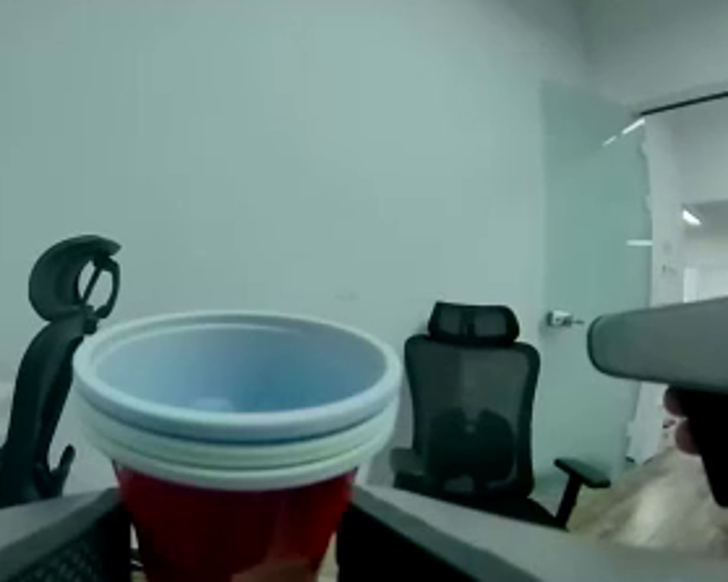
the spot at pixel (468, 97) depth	1.823 m
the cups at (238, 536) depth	0.061 m
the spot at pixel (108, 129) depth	0.956 m
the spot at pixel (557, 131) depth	2.206 m
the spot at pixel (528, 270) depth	2.030 m
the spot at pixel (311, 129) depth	1.371 m
